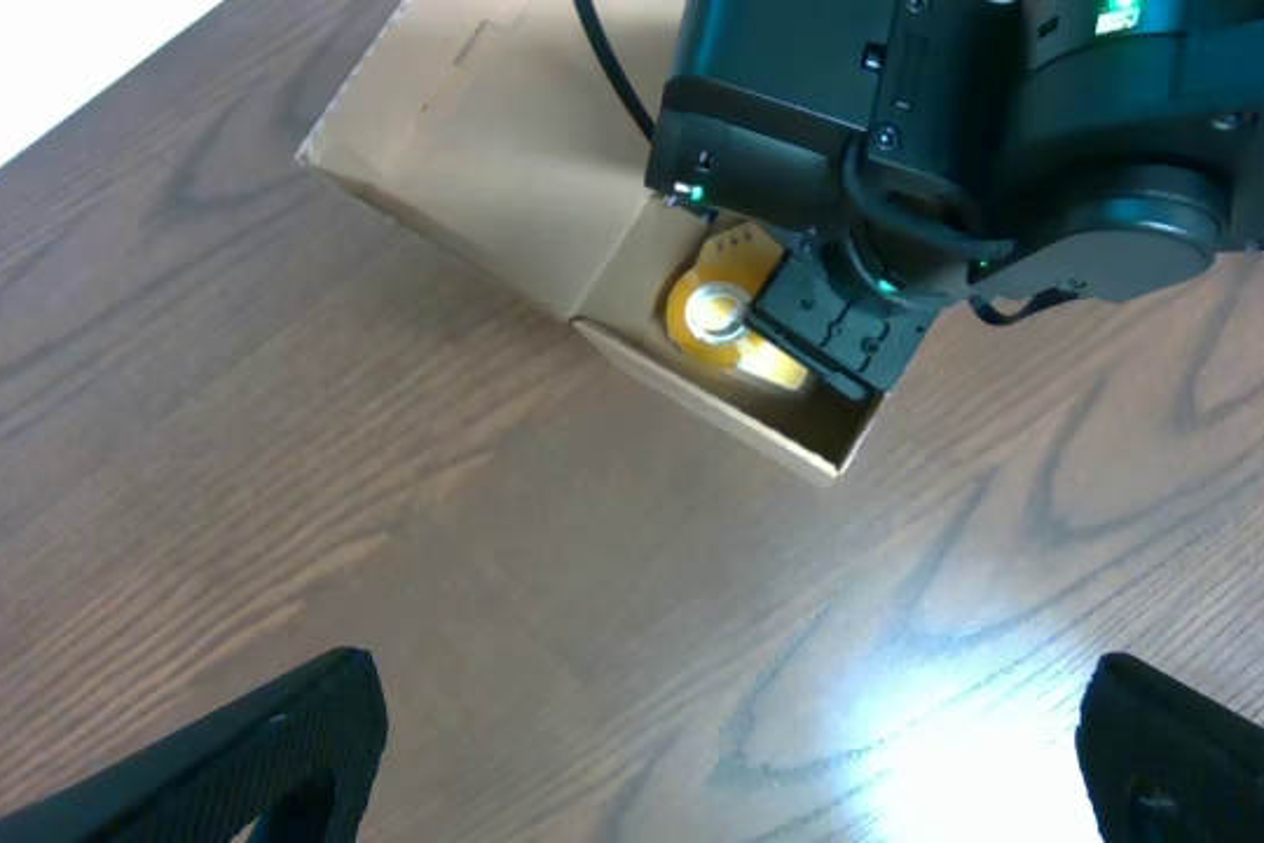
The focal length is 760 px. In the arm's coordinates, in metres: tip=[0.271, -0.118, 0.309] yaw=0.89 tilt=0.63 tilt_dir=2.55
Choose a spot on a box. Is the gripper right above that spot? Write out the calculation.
Box: at (476, 136)
Spot straight below the gripper: (760, 587)
Gap right in the picture ~ -0.133 m
Gap up in the picture ~ 0.212 m
Picture right, in the arm's axes = (cos(yaw), sin(yaw)) = (cos(0.89), sin(0.89)) = (0.629, 0.777)
Picture up, in the arm's axes = (-sin(yaw), cos(yaw)) = (-0.777, 0.629)
Move = gap right * picture right + gap up * picture up = -0.133 * (0.629, 0.777) + 0.212 * (-0.777, 0.629) = (-0.248, 0.030) m
New position = tip + move = (0.271, -0.118) + (-0.248, 0.030) = (0.023, -0.088) m
Length of the move = sqrt((-0.248)**2 + 0.030**2) = 0.250 m
Lined up (within 0.02 m)? 0.250 >= 0.02, so no
